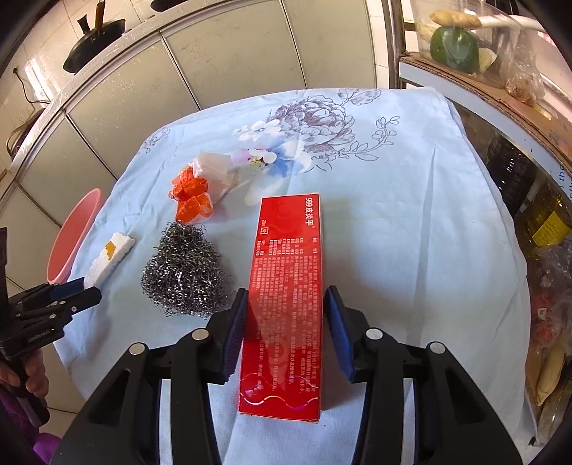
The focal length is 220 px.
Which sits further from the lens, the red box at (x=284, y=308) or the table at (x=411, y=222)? The table
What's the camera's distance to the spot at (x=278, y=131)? Approx. 244 millimetres
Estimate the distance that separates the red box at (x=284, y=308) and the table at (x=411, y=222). Approx. 108 millimetres
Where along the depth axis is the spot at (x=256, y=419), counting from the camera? Approx. 96 millimetres
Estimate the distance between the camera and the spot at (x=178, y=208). Approx. 183 millimetres
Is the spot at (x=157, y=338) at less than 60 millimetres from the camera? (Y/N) N
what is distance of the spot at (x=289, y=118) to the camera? Approx. 252 millimetres
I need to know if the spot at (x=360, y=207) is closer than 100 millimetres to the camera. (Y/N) N
